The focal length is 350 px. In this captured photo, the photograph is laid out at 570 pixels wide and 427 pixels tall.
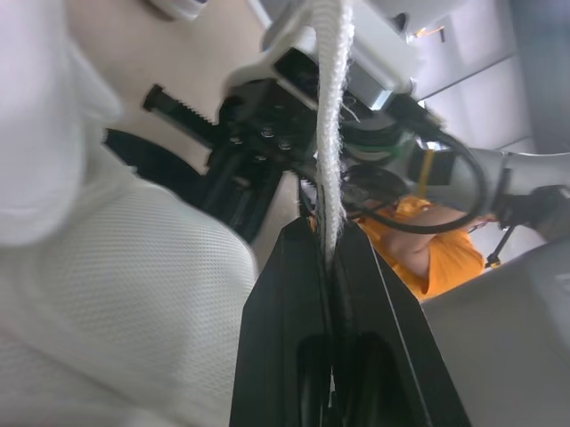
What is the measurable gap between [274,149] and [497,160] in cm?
23.9

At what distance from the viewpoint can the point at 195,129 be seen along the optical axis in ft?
0.598

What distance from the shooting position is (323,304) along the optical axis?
0.062 metres

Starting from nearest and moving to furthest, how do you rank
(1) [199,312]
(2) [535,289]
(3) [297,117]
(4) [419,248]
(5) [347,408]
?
(5) [347,408] < (1) [199,312] < (3) [297,117] < (2) [535,289] < (4) [419,248]

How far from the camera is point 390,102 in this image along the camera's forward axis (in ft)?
0.450

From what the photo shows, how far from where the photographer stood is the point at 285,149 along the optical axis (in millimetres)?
165

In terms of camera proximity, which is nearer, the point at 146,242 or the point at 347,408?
the point at 347,408

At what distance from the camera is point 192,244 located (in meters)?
0.121

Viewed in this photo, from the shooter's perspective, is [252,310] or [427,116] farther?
[427,116]

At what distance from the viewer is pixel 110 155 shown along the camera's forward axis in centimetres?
11.8

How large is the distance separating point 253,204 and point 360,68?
79mm

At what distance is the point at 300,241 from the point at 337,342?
0.072 ft

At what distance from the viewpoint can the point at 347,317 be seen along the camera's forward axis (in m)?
0.061

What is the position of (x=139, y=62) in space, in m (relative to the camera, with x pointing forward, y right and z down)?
(0.232, -0.099, -0.099)

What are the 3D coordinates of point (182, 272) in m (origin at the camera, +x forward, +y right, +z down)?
(0.111, -0.034, 0.020)

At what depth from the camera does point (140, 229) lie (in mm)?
111

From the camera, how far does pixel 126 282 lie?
98mm

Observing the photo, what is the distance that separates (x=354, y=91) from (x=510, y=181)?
24.5 cm

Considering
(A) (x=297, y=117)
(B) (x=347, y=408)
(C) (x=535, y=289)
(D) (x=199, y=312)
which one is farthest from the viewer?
(C) (x=535, y=289)

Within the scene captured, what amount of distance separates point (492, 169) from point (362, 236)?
11.39 inches

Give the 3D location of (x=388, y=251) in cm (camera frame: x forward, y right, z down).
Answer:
(94.3, 27.4, 10.8)

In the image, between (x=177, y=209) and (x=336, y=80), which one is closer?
(x=336, y=80)

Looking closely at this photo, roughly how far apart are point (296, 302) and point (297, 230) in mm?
20
